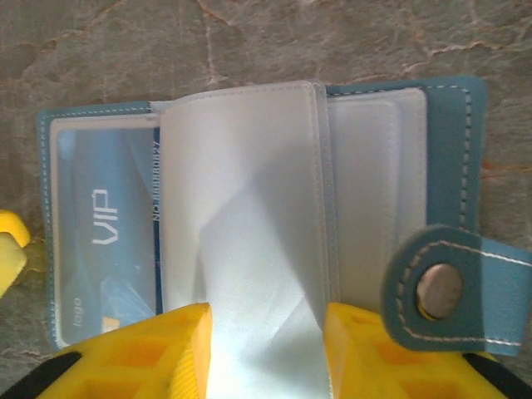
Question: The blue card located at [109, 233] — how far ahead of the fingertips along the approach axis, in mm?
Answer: Around 31 millimeters.

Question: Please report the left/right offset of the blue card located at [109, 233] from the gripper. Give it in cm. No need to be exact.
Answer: Left 6 centimeters.

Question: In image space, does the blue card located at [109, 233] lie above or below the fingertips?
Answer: Above.

